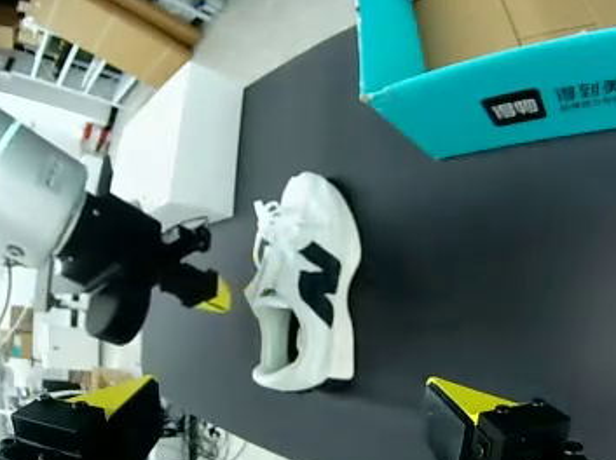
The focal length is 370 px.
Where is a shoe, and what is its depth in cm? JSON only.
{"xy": [309, 243], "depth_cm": 45.8}
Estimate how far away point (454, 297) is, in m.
0.375
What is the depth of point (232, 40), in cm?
252.9
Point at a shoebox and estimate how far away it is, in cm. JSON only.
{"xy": [545, 4], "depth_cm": 30.5}
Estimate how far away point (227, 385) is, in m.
0.633
